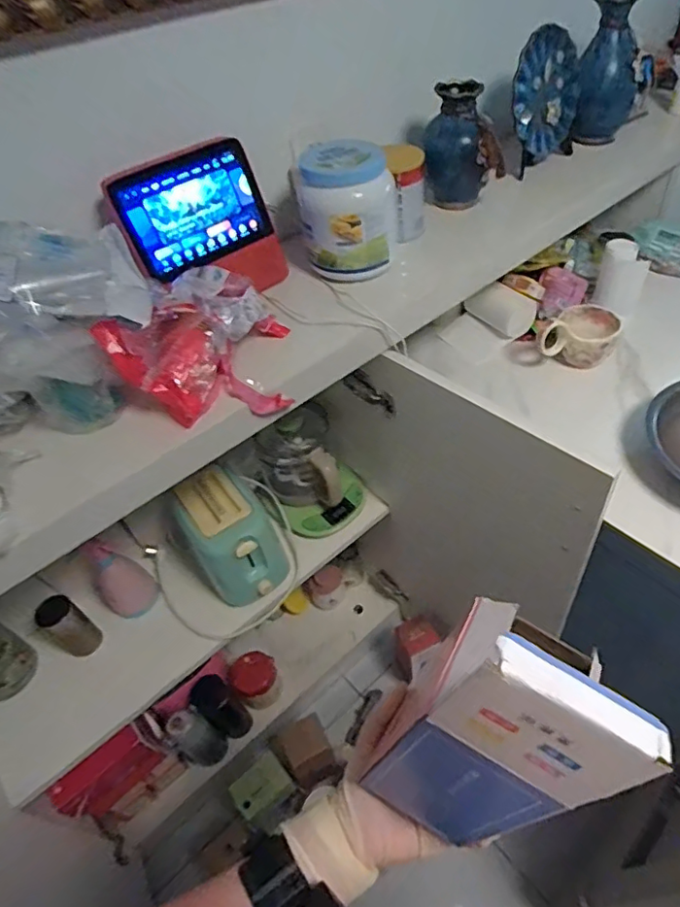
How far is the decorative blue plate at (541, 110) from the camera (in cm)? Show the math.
Opposite edges: (545, 23), (545, 160)
True size ≈ 25.4 cm
Apparent size = 160 - 23 = 137 px
Focal length ≈ 550 px
Distance = focal length × true size / apparent size = 550 × 25.4 / 137 = 102.0 cm
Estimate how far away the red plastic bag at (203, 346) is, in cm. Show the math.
Opposite edges: (116, 373), (259, 295)
True size ≈ 20.1 cm
Apparent size = √((259 - 116)² + (373 - 295)²) = 163 px
Distance = focal length × true size / apparent size = 550 × 20.1 / 163 = 67.8 cm
